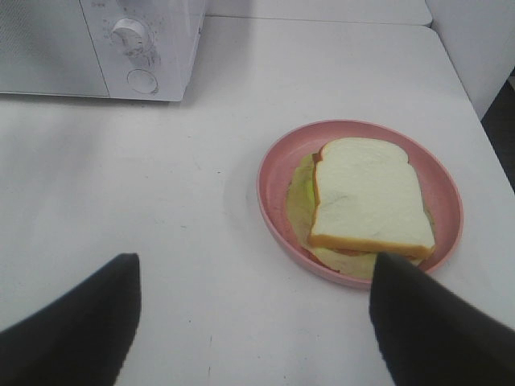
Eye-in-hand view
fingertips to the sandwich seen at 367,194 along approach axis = 0.249 m
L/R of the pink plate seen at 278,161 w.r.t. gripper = Right
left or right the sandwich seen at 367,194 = Right
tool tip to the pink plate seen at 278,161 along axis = 0.330 m
